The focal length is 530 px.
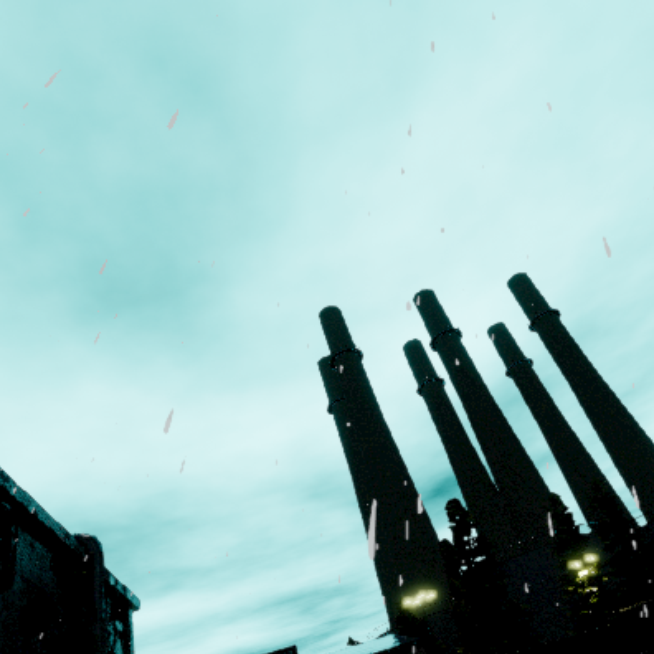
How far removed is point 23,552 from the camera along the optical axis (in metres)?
24.5

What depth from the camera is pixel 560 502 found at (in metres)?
47.8

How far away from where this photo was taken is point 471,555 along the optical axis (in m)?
48.7

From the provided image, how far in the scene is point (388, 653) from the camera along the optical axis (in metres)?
38.7

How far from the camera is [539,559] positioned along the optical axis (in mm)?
51123

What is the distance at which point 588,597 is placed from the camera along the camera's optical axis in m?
43.2

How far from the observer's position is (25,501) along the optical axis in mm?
23721

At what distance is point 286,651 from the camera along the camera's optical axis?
4124cm

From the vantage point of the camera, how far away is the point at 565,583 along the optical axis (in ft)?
148

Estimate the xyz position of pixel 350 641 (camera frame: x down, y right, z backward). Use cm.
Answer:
(3908, 307, -6144)

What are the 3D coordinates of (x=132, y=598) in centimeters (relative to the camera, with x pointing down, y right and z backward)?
(2017, -1417, -3727)
